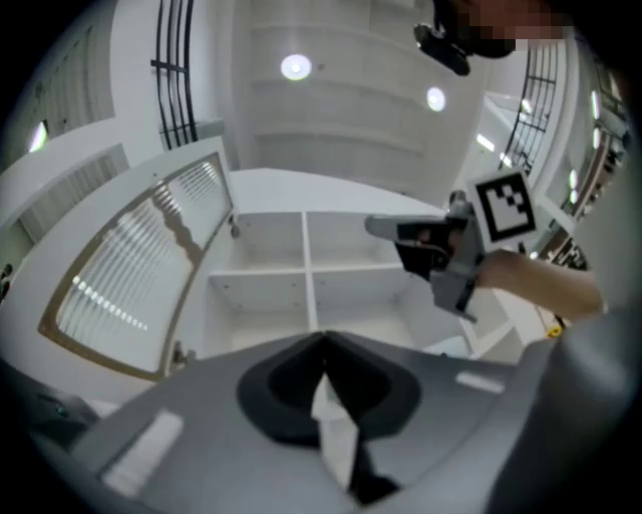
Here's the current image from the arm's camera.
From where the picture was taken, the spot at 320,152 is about 3.984 metres away.
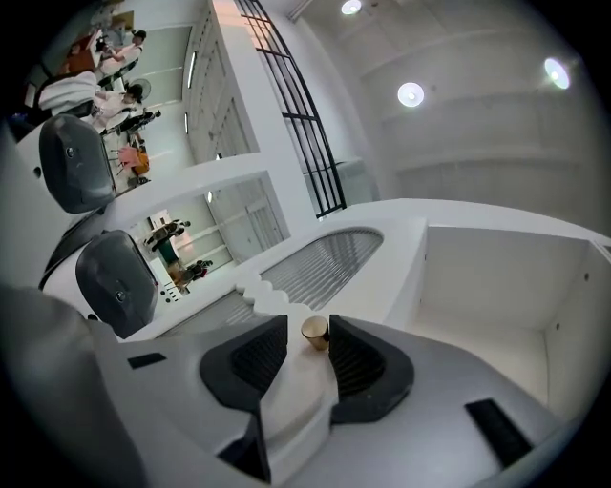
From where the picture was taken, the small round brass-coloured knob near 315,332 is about 0.107 metres away.
